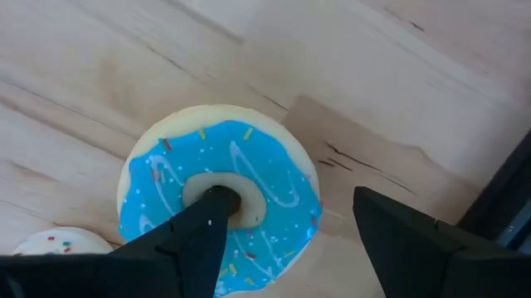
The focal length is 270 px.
1. Is the small teal donut leftwards compared to the claw? (yes/no)
yes
